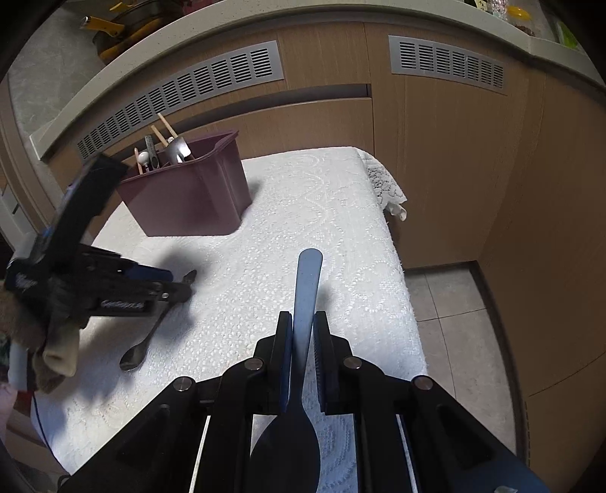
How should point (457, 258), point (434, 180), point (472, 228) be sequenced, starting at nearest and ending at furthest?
point (434, 180) → point (472, 228) → point (457, 258)

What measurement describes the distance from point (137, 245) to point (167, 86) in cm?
31.3

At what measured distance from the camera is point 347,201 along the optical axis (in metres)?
0.284

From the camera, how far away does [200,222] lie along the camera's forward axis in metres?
0.268

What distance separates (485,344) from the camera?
0.549 meters

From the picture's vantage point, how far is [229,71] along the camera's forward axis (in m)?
0.304

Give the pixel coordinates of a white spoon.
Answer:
(307, 288)

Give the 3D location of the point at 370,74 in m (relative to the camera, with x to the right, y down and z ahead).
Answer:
(0.121, -0.321, 0.305)

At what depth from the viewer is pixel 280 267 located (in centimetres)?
22.8

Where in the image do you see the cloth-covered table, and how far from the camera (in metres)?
(341, 212), 0.269 metres

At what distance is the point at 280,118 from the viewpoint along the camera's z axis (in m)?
0.380

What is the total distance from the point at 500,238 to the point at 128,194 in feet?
2.865

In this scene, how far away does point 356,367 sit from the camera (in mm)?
75

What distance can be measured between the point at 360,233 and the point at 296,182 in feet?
0.475

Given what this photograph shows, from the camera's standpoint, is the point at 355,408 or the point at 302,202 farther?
the point at 302,202

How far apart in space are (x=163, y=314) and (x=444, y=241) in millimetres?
694

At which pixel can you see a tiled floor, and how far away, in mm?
(455, 322), 632 mm

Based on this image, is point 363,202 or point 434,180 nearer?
point 363,202

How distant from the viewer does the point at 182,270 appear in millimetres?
248

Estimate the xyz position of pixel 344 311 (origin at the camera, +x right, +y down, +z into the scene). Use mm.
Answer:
(35, 44, 186)
